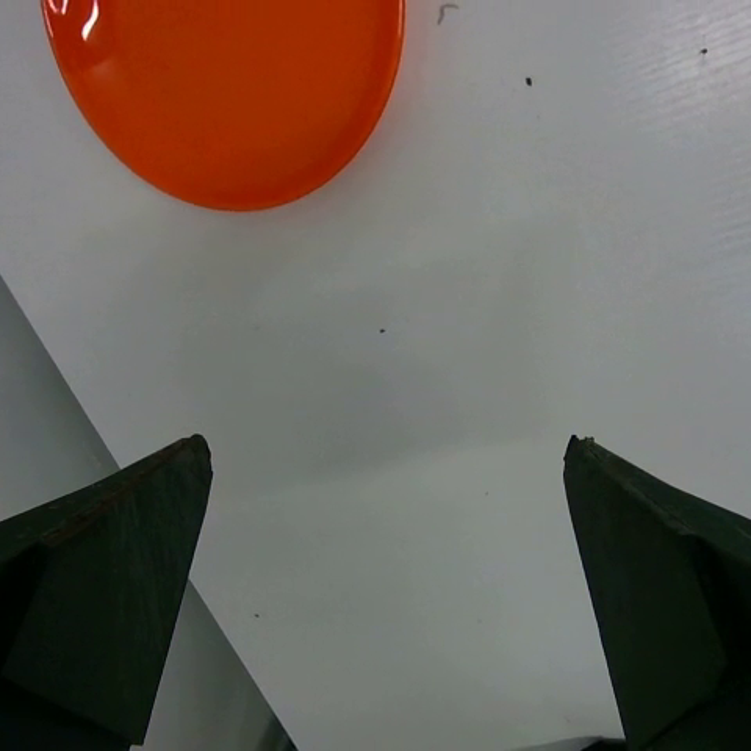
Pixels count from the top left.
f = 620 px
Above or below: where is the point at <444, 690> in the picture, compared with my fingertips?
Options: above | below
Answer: below
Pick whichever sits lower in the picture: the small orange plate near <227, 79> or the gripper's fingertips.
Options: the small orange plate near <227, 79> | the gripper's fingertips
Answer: the gripper's fingertips
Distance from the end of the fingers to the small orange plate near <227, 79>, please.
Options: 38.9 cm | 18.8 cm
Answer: 18.8 cm
